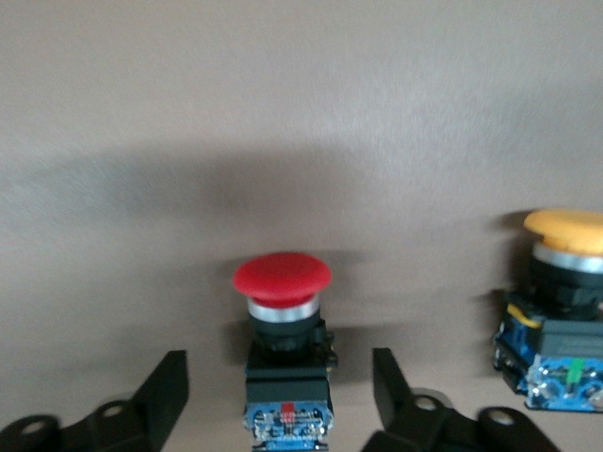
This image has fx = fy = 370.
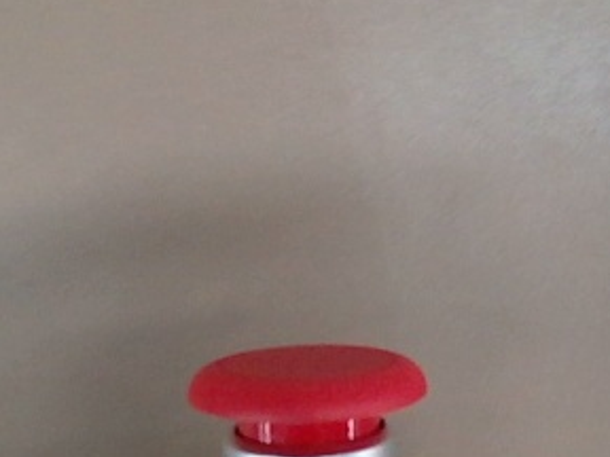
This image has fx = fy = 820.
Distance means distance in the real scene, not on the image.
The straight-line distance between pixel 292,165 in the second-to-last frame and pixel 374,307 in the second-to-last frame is 7.5 cm.
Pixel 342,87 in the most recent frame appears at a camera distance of 30.6 cm.
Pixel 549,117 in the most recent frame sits 30.1 cm from the camera.
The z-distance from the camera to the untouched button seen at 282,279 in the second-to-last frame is 14.0 cm.
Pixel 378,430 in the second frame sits 13.1 cm from the camera.
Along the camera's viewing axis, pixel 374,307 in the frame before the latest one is 16.9 cm out.
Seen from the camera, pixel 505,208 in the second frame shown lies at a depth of 30.5 cm.
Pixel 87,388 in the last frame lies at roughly 32.5 cm from the camera.
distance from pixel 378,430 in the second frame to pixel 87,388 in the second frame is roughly 21.9 cm
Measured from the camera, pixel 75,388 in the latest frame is 32.6 cm away.
